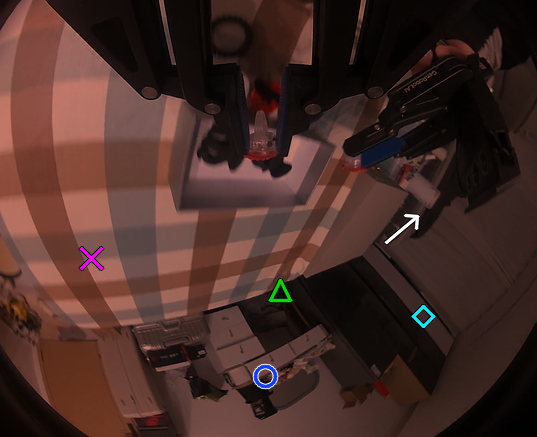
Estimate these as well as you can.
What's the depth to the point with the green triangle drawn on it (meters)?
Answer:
About 1.90m
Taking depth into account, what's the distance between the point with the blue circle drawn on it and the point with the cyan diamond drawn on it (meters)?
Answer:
About 2.35m
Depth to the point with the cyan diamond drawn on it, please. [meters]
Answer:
About 1.86m
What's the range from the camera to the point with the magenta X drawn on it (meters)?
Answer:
About 0.23m
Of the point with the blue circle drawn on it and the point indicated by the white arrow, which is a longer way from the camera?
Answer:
The point indicated by the white arrow
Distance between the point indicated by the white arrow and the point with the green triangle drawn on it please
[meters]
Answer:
About 1.45m
